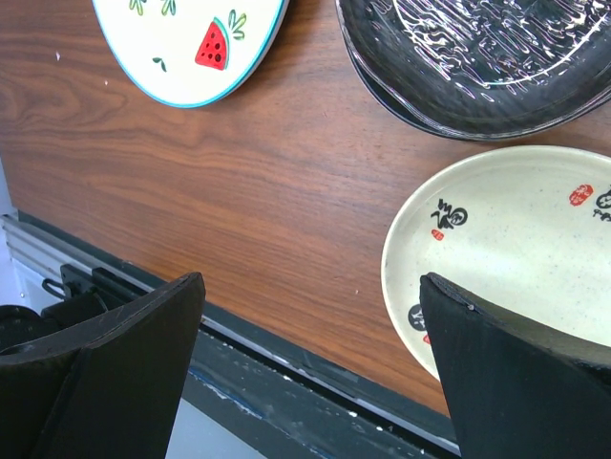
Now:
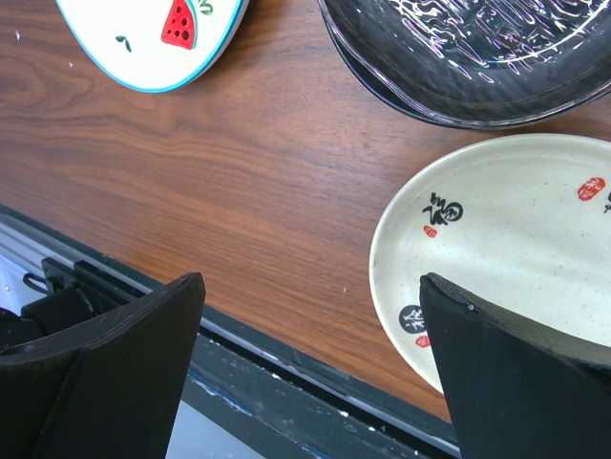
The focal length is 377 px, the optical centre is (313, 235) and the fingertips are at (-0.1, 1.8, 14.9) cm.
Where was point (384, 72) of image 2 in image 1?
[398, 90]
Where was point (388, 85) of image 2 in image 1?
[401, 102]
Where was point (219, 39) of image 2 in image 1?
[250, 61]
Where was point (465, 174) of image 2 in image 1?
[469, 182]
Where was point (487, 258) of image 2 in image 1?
[489, 259]
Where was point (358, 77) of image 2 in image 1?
[375, 95]
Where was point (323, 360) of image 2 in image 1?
[333, 360]
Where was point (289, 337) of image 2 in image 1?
[302, 338]
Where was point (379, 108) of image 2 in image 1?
[393, 124]
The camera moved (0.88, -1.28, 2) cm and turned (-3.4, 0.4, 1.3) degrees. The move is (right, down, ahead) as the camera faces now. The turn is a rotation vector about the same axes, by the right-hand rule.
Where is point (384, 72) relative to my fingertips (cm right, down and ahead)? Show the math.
In image 1: (398, 90)
Lens distortion: small
Corrected for the turn = (398, 90) rotated by (3.4, -0.4, -1.3) degrees = (394, 62)
Shift in x = 394 - 384 = 10 px
Pixels from centre = 394 - 313 = 81 px
Depth = (focal length * move right - pixels from centre * move ahead) / shift = (377 * 0.88 - 81 * 2) / 10 = (331.76 - 162) / 10 = 169.76 / 10 = 17.0 cm
Right of the camera = (x - centre x) * depth / focal length = (384 - 313) * 17.0 / 377 = 3.2 cm
Down from the camera = (y - centre y) * depth / focal length = (72 - 235) * 17.0 / 377 = -7.4 cm
From the fingertips = (right, down, depth) - fingertips = (3.2, -7.4, 17.0) - (-0.1, 1.8, 14.9) = (3.3, -9.2, 2.1) cm
Between the fingers? no
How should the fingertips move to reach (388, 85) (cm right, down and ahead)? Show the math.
In image 1: (401, 102)
Lens distortion: small, but the parallax is too slight for a reliable depth
Depth by eye: about 16.4 cm
Right of the camera = (x - centre x) * depth / focal length = (388 - 313) * 16.4 / 377 = 3.3 cm
Down from the camera = (y - centre y) * depth / focal length = (85 - 235) * 16.4 / 377 = -6.5 cm
From the fingertips = (right, down, depth) - fingertips = (3.3, -6.5, 16.4) - (-0.1, 1.8, 14.9) = (3.4, -8.3, 1.5) cm
Between the fingers? no
